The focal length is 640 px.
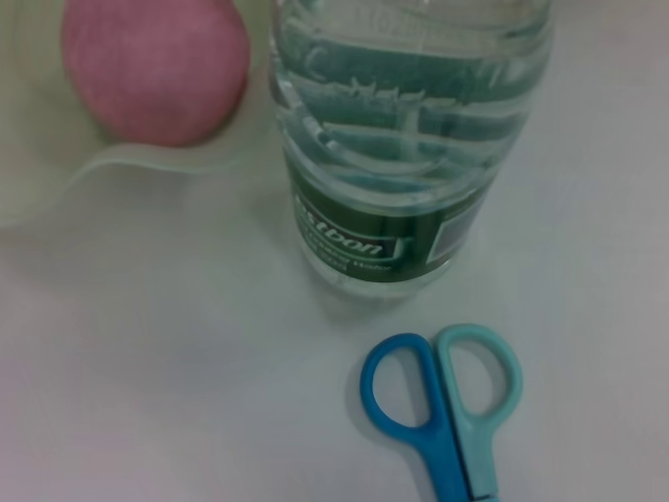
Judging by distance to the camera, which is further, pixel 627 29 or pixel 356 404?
pixel 627 29

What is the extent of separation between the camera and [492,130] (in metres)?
0.132

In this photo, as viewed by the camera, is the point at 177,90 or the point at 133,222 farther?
the point at 133,222

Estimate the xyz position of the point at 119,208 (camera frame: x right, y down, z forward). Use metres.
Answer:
(-0.080, -0.017, 0.247)

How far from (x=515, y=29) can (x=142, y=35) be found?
5.28 inches

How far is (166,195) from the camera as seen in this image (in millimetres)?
249

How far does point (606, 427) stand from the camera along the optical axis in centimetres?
21.3

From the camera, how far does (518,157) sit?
249 millimetres

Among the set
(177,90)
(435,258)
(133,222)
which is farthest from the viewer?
(133,222)

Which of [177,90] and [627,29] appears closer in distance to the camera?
[177,90]

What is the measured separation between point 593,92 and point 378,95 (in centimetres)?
16.8

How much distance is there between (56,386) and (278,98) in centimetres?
14.1

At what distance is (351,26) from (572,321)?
150 mm

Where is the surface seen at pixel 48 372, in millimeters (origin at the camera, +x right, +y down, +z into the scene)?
(-98, 42, 226)

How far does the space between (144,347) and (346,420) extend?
0.076 m

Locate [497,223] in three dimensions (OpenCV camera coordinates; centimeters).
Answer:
(6.4, -1.1, 24.0)

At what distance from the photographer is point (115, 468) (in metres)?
0.214

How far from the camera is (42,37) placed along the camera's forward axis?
0.276m

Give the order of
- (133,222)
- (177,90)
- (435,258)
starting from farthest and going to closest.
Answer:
(133,222), (177,90), (435,258)

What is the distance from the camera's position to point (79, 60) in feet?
0.708

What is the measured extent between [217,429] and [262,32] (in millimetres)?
161

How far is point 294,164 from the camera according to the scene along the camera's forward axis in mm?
160

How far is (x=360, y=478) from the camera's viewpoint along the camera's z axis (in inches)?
8.27
